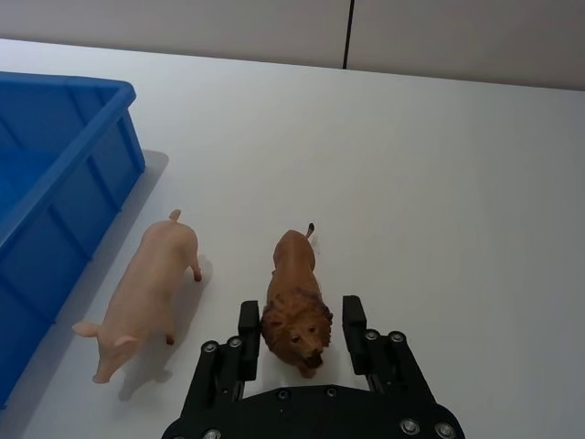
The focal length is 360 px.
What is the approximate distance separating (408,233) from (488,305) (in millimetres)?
71

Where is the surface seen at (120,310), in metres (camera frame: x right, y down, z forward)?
(-0.082, 0.044, 0.173)

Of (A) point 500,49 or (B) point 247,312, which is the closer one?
(B) point 247,312

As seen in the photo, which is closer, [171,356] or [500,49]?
[171,356]

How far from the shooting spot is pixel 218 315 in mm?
220

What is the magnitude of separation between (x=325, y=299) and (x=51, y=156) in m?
0.269

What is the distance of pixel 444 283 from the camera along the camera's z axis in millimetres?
236

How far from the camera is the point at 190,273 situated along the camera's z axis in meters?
0.240

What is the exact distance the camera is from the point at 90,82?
10.50 inches

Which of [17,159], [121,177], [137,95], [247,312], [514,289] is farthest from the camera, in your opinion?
[137,95]

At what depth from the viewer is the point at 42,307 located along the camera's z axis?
0.202 meters

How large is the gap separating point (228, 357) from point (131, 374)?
3.46 inches

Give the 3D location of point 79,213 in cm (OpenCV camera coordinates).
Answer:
(-13.4, -0.4, 22.6)

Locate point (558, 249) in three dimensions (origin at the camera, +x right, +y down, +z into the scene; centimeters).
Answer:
(19.2, 2.1, 25.6)

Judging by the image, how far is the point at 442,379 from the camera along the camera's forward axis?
195 millimetres

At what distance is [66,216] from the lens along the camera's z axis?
21.3 cm

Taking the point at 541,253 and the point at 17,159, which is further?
the point at 17,159

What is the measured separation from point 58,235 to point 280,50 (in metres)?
0.344

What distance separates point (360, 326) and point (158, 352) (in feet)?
0.393

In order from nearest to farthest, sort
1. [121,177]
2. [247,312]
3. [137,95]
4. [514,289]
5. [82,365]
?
[247,312] < [82,365] < [514,289] < [121,177] < [137,95]

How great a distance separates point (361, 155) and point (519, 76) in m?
0.248

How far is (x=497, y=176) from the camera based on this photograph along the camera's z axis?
308 millimetres

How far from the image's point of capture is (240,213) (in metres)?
0.278
